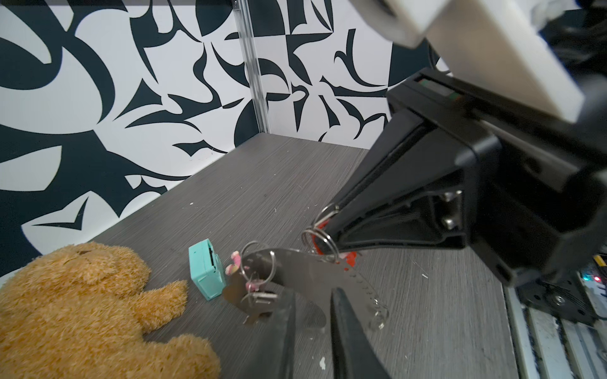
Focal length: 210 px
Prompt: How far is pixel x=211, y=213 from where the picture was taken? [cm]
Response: 47

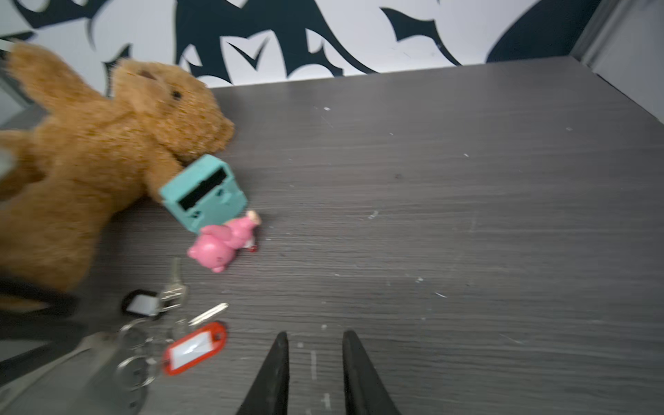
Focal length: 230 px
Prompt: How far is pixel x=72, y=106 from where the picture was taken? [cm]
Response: 26

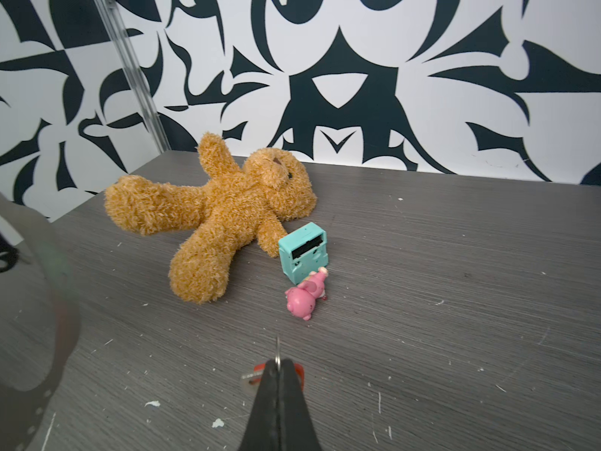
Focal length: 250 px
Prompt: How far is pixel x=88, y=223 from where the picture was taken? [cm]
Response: 52

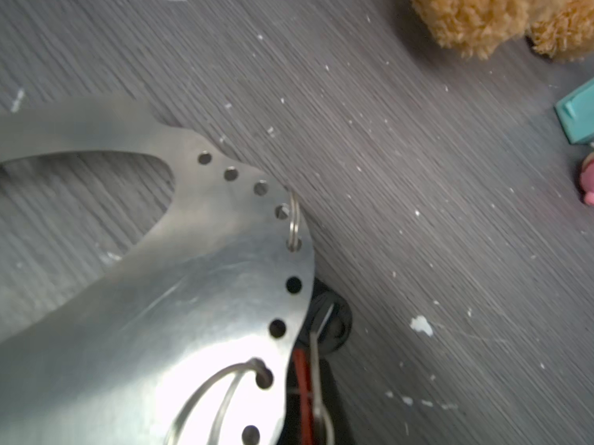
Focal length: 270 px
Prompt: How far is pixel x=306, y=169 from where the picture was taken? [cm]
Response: 12

